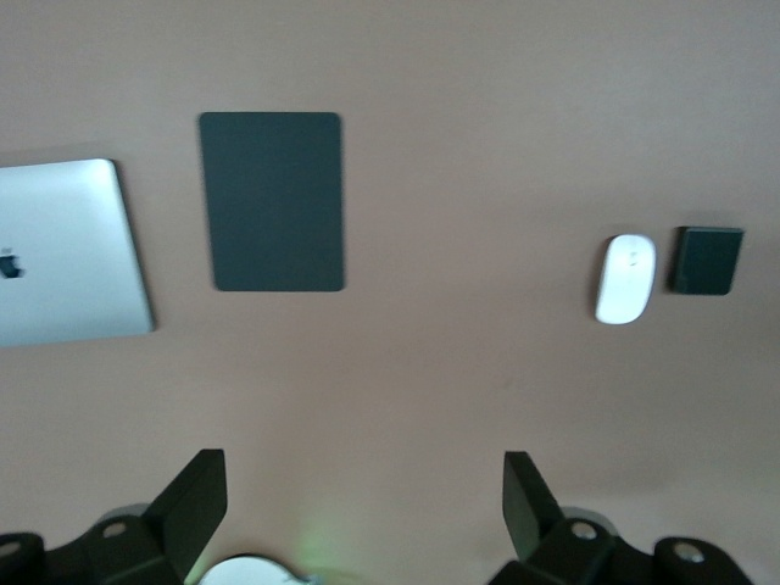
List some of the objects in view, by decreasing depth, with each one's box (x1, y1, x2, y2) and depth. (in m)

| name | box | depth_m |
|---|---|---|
| small black box | [670, 227, 743, 295] | 0.578 |
| white computer mouse | [596, 234, 656, 324] | 0.565 |
| silver laptop | [0, 160, 152, 346] | 0.564 |
| black mouse pad | [199, 112, 345, 291] | 0.548 |

